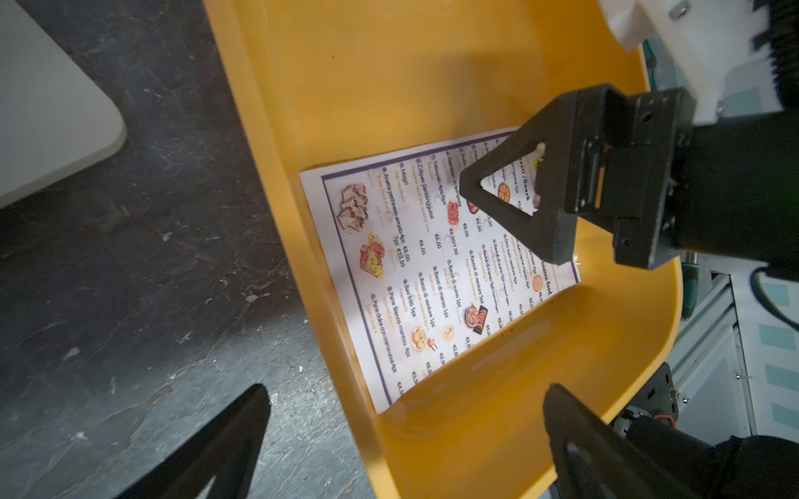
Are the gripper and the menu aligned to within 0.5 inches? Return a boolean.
False

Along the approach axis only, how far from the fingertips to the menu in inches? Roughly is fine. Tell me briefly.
About 4 inches, forward only.

